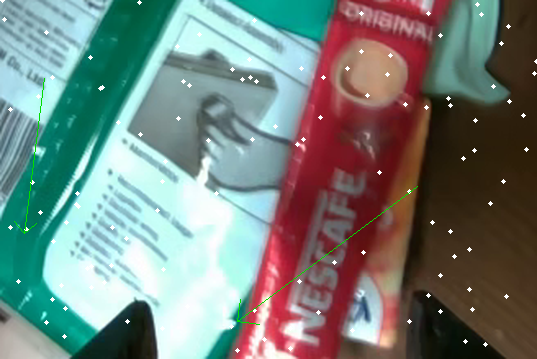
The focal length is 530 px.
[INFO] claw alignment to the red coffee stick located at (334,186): right by 0.7 inches; up by 0.2 inches
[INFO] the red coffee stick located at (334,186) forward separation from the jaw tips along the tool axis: 2.0 inches
